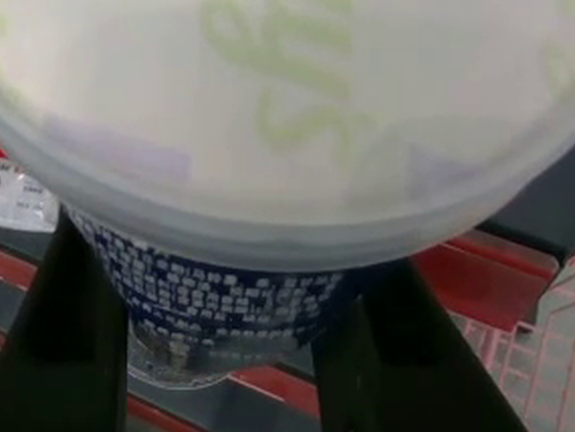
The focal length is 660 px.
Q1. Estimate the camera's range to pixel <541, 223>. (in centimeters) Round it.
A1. It's 28 cm away.

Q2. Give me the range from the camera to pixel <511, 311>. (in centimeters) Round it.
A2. Approximately 29 cm.

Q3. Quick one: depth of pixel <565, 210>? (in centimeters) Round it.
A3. The depth is 28 cm.

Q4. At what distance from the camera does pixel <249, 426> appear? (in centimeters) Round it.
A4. It's 103 cm away.

